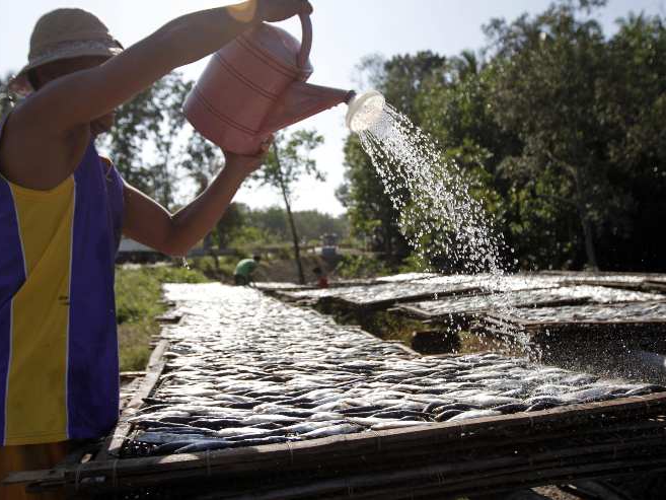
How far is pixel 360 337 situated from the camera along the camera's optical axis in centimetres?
576

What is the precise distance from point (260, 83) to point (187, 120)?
421 millimetres

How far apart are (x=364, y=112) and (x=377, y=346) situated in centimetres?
268

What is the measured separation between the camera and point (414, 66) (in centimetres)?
4116

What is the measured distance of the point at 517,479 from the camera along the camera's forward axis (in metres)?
2.23

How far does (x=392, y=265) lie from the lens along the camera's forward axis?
3038 cm

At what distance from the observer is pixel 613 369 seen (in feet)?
17.5

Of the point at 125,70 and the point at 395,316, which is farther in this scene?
the point at 395,316

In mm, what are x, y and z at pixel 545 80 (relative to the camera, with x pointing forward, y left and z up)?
(21186, -7621, 6059)

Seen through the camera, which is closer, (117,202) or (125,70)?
(125,70)

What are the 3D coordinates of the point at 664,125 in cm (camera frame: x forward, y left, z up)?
(2037, -1142, 429)

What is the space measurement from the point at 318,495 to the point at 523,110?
73.3 feet

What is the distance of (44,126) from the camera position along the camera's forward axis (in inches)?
65.3

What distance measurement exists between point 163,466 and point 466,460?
1.09 meters

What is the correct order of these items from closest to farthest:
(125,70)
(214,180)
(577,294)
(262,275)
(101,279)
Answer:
(125,70)
(101,279)
(214,180)
(577,294)
(262,275)

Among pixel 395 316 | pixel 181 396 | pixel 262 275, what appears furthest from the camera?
pixel 262 275

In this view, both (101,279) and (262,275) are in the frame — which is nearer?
(101,279)

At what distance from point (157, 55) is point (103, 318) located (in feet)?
2.98

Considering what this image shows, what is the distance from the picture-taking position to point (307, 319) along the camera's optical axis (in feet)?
26.0

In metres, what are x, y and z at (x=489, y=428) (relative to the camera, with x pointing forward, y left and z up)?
(2.23, -0.59, -0.67)

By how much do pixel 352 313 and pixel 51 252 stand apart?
31.2 feet

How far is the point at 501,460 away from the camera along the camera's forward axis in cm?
224

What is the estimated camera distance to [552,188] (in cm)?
2351
